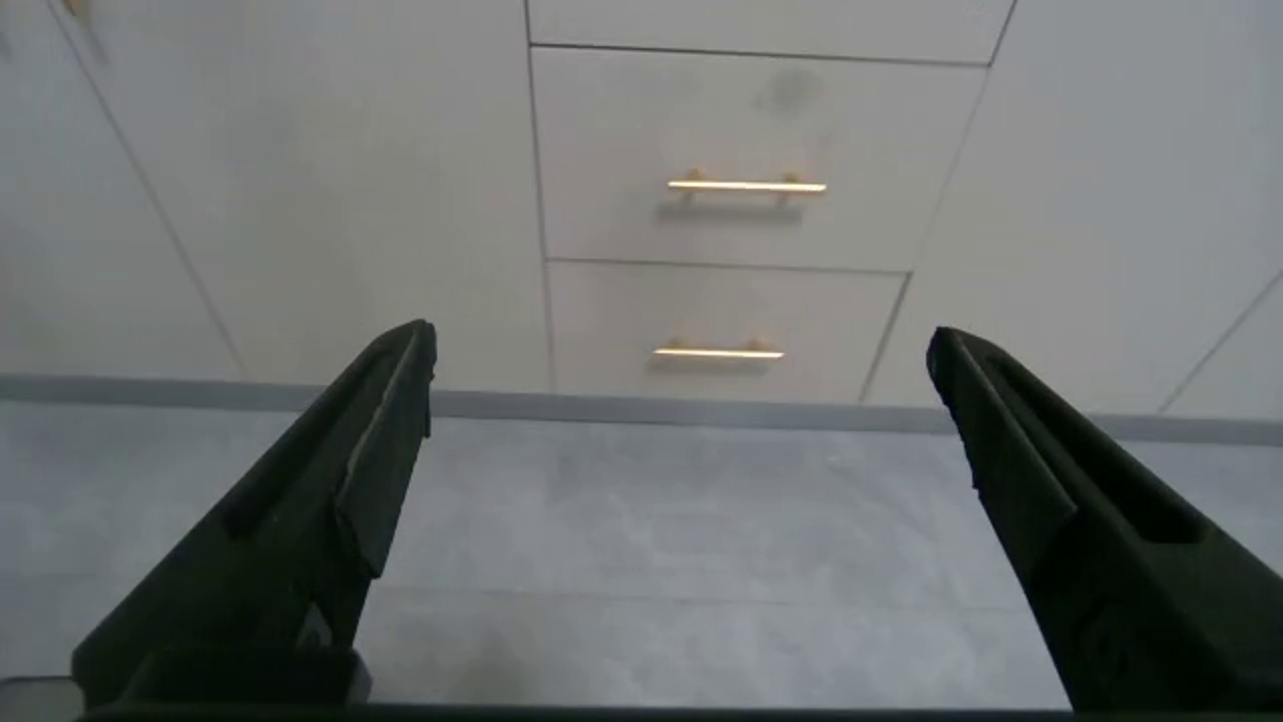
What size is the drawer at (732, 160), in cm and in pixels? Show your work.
Actual size ≈ 39.2 cm
Endpoints: (540, 152), (946, 169)
Size in the image = √((946 − 540)² + (169 − 152)²) = 406 px
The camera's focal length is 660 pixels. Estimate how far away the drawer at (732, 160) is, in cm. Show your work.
Depth = focal length × actual size ÷ size in the image = 660 × 39.2 ÷ 406 = 63.7 cm
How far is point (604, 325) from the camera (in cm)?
76.7
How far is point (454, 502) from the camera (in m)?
0.863
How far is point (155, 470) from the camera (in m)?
0.890
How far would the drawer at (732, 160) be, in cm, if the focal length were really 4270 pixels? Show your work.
Depth = focal length × actual size ÷ size in the image = 4270 × 39.2 ÷ 406 = 412.3 cm
